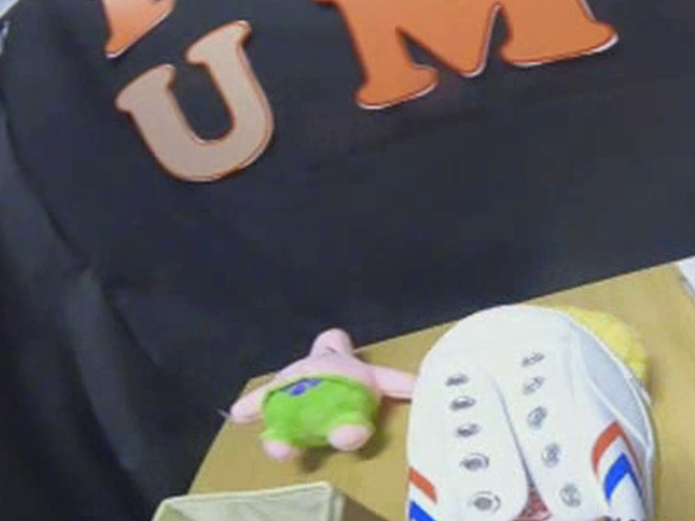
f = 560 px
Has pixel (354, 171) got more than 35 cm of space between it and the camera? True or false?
true
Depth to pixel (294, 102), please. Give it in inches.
31.6 in
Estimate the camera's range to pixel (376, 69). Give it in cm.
74.5 cm
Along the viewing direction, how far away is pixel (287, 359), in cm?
104.4 cm
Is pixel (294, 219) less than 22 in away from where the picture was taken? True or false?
false
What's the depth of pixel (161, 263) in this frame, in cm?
102.1 cm
